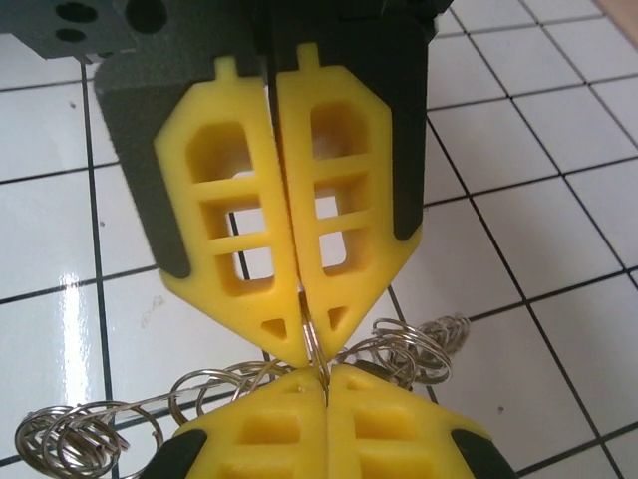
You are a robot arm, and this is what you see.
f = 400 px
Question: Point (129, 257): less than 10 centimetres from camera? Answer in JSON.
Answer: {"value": false}

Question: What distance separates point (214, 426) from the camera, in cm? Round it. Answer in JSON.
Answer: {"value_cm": 7}

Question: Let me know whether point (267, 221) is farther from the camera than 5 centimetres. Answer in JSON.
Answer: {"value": true}

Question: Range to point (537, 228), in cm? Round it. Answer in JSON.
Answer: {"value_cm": 33}

